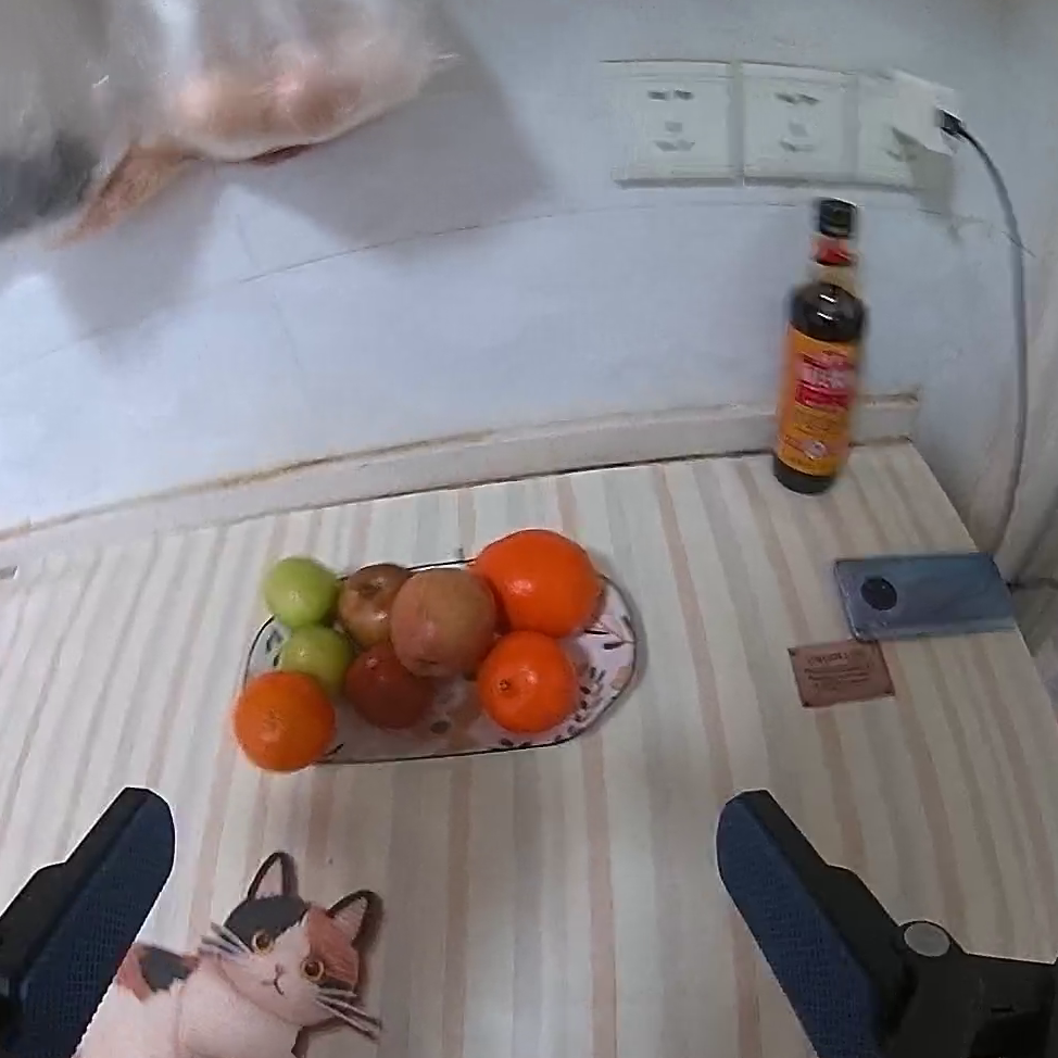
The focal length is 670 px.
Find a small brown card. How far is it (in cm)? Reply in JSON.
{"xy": [842, 672], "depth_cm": 39.8}
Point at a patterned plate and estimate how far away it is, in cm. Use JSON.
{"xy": [607, 653], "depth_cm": 43.3}
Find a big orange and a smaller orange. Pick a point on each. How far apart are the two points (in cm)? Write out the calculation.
Big orange: at (546, 584), depth ≈ 41.0 cm
Smaller orange: at (529, 688), depth ≈ 38.6 cm
Offset in the image plane ≈ 6.2 cm
Depth offset = 41.0 - 38.6 = 2.4 cm
Distance = sqrt(offset in the image plane^2 + depth offset^2) = sqrt(6.2^2 + 2.4^2) = 6.6 cm
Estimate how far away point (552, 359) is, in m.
0.496
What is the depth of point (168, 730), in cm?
49.1
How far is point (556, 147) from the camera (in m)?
0.356
